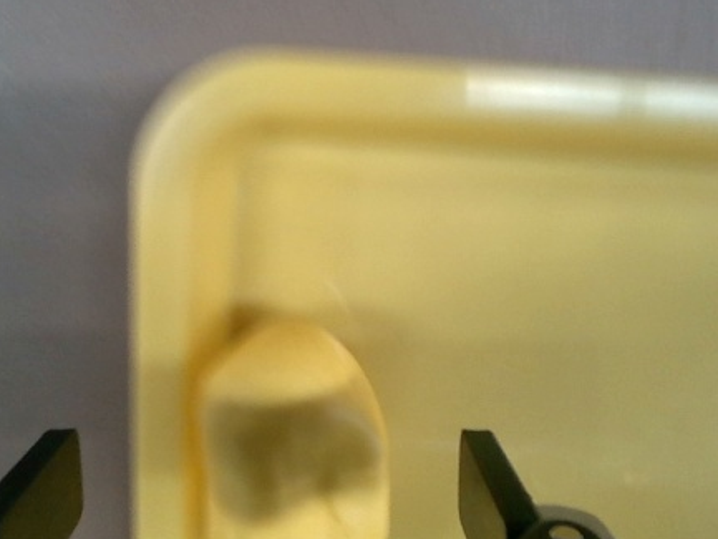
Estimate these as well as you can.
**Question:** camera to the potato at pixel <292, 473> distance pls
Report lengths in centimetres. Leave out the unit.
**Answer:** 18.0

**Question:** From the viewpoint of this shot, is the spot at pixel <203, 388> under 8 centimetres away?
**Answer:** No

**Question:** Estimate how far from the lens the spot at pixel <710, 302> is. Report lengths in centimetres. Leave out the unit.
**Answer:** 21.6

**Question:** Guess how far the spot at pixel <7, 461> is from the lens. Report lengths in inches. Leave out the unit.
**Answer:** 8.5

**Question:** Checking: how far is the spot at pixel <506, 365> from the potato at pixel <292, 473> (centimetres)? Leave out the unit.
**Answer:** 8.0

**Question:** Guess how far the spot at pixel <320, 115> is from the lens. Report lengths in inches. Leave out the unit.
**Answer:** 7.4

